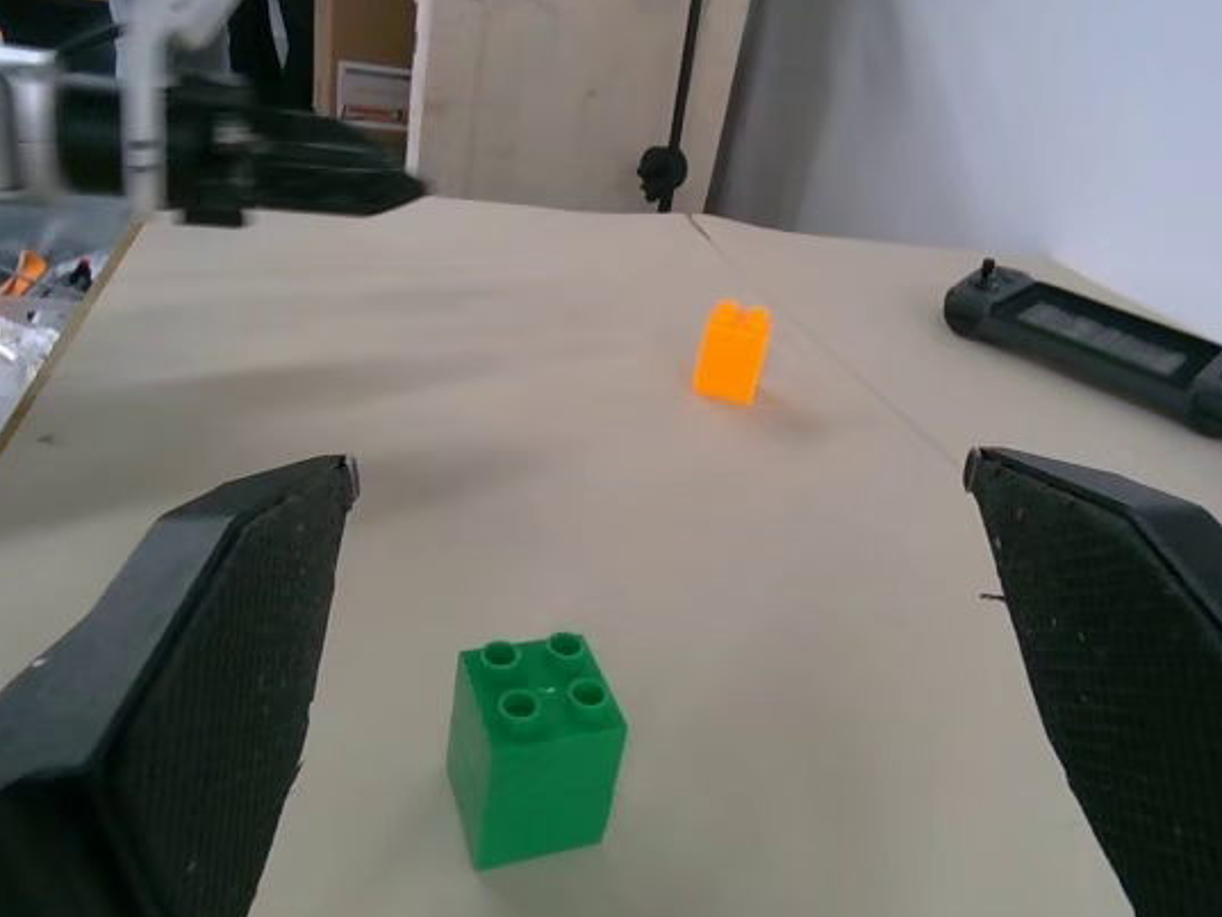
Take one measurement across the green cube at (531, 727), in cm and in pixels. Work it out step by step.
True span: about 5.1 cm
Endpoints: (512, 642), (561, 852)
Span in pixels = sqrt((561 - 512)^2 + (852 - 642)^2) = 216 px
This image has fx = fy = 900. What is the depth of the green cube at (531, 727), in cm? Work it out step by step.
Depth = focal length * true span / span in pixels = 900 * 5.1 / 216 = 21.2 cm
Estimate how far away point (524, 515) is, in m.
0.334
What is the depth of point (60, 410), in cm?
33.8
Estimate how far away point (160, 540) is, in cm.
7.4
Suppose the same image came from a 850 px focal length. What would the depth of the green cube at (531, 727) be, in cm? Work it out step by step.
Depth = focal length * true span / span in pixels = 850 * 5.1 / 216 = 20.1 cm
